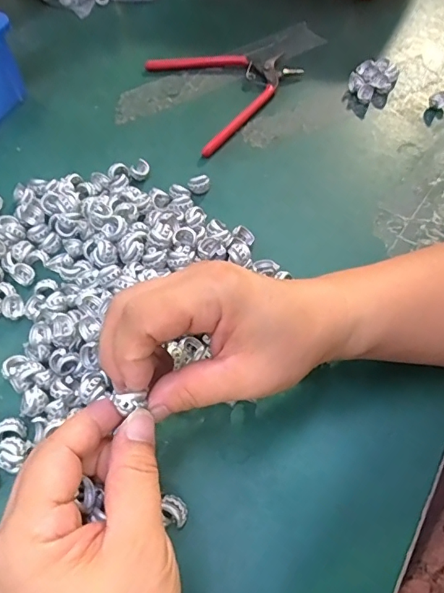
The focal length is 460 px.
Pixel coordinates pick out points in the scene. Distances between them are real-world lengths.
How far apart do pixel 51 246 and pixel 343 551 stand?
279 mm

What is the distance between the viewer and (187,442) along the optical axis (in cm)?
27.9

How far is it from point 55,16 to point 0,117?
0.571ft

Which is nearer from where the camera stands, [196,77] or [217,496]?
[217,496]

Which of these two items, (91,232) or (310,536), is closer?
(310,536)

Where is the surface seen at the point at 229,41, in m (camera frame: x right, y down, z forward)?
(0.007, -0.263, 0.479)

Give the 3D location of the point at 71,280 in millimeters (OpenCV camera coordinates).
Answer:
(-107, -11, 329)

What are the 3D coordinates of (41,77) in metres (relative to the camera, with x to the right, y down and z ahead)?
(-0.180, -0.218, 0.463)

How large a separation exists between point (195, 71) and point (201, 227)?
0.202 m

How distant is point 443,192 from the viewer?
0.370 m

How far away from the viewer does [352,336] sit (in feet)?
0.764

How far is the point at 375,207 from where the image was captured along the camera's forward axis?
365mm

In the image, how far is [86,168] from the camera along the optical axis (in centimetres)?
39.5

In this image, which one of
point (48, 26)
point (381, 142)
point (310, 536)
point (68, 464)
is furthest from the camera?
point (48, 26)

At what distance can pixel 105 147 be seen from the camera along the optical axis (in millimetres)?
409

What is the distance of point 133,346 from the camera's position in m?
0.198

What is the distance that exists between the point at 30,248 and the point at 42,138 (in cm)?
13.4

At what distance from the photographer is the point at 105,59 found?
18.94 inches

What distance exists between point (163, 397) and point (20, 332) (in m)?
0.156

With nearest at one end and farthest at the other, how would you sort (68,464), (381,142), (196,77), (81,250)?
(68,464), (81,250), (381,142), (196,77)

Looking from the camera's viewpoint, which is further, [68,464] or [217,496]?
[217,496]

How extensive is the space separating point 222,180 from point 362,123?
13.9 centimetres

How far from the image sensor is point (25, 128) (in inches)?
16.89
